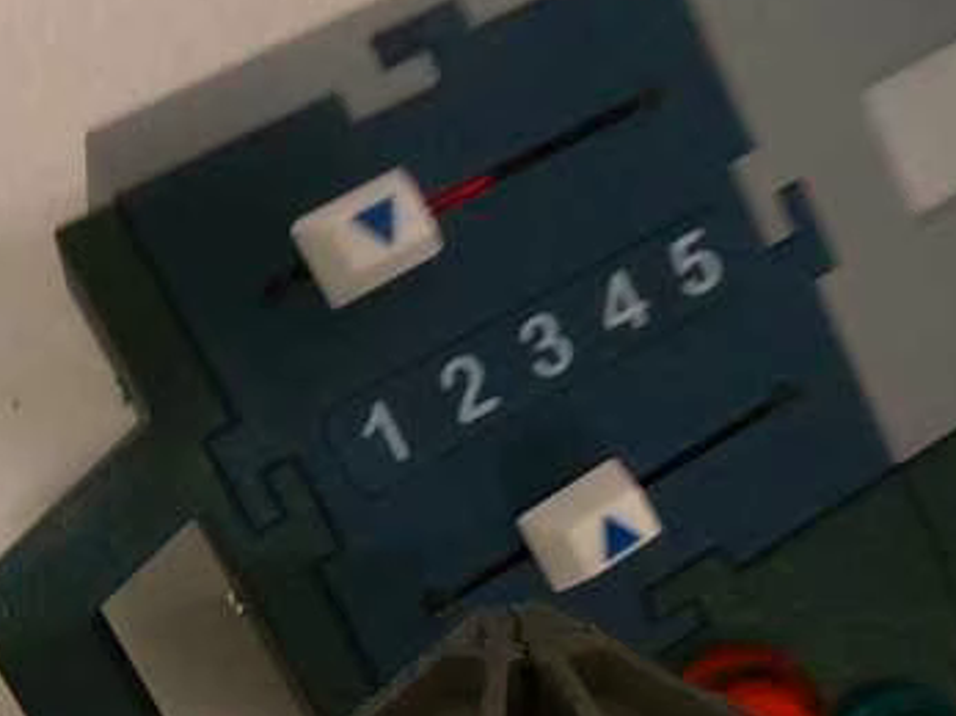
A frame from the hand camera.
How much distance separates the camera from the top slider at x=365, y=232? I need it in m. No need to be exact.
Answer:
Around 0.17 m
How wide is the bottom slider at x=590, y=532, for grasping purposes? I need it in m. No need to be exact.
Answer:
Around 0.02 m
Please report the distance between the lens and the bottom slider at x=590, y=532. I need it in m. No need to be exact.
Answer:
Around 0.18 m
